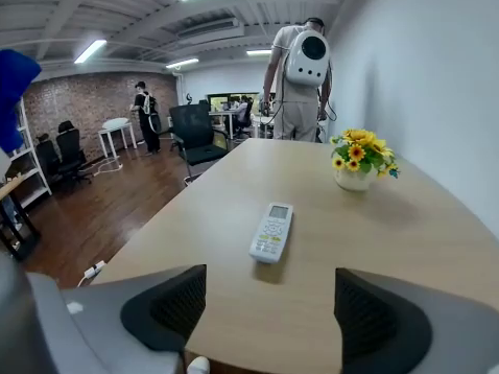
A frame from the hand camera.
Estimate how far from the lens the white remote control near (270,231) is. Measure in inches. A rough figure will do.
10

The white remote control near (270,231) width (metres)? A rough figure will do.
0.05

